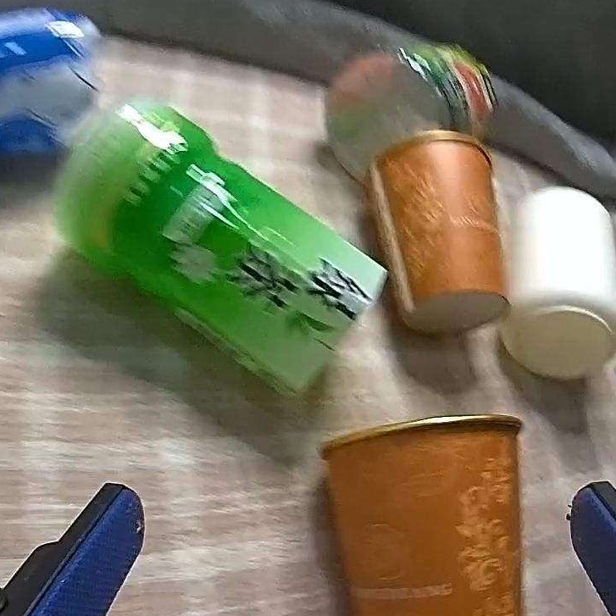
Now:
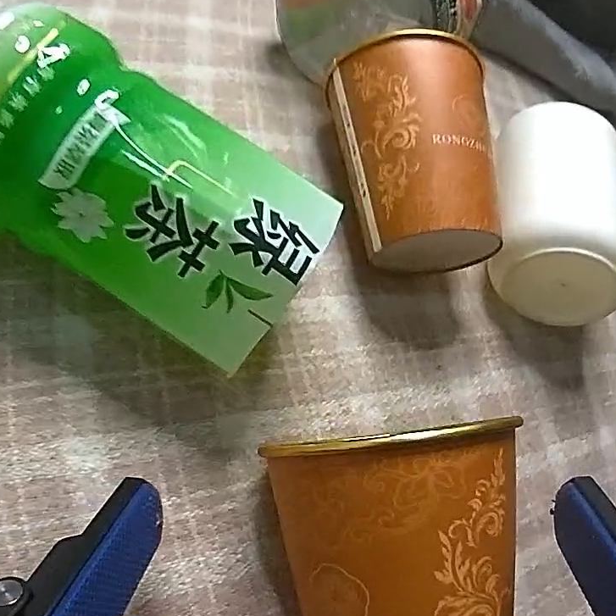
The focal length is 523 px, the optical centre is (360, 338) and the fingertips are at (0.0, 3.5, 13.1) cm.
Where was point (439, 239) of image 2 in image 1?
[458, 300]
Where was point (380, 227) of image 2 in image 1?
[412, 291]
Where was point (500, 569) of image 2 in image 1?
[509, 532]
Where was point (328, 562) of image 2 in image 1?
[374, 522]
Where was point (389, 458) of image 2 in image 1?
[421, 437]
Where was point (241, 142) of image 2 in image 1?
[310, 218]
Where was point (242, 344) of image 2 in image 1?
[310, 365]
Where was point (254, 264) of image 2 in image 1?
[324, 305]
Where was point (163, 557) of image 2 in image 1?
[231, 539]
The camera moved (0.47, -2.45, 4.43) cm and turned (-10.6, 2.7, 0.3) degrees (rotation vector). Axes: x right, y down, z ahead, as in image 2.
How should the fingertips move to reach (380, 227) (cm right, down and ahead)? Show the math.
Same point in image 1: (412, 291)
Lens distortion: small
With the camera's turn undone = (412, 291) rotated by (10.6, -2.7, -0.3) degrees = (388, 191)
Parallax in y = 191 - 227 = -36 px
Pixels from centre = 191 - 338 = -147 px
Depth = (focal length × move down - pixels from centre × move ahead) / parallax = (523 × (-2.45) - (-147) × 4.43) / (-36) = (-1281.35 - (-651.21)) / (-36) = -630.14 / (-36) = 17.5 cm
Right of the camera = (x - centre x) × depth / focal length = (380 - 360) × 17.5 / 523 = 0.7 cm
Down from the camera = (y - centre y) × depth / focal length = (227 - 338) × 17.5 / 523 = -3.7 cm
From the fingertips = (right, down, depth) - fingertips = (0.7, -3.7, 17.5) - (0.0, 3.5, 13.1) = (0.7, -7.2, 4.4) cm
Between the fingers? no
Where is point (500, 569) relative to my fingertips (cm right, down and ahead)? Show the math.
Same point in image 1: (509, 532)
Lens distortion: large, but it has little effect on this depth
With the camera's turn undone = (509, 532) rotated by (10.6, -2.7, -0.3) degrees = (477, 426)
Parallax in y = 426 - 569 = -143 px
Pixels from centre = 426 - 338 = 88 px
Depth = (focal length × move down - pixels from centre × move ahead) / parallax = (523 × (-2.45) - 88 × 4.43) / (-143) = (-1281.35 - 389.84) / (-143) = -1671.19 / (-143) = 11.7 cm
Right of the camera ≈ 3.5 cm
Down from the camera ≈ 5.7 cm
From the fingertips = (right, down, depth) - fingertips = (3.5, 5.7, 11.7) - (0.0, 3.5, 13.1) = (3.5, 2.2, -1.4) cm
Between the fingers? maybe
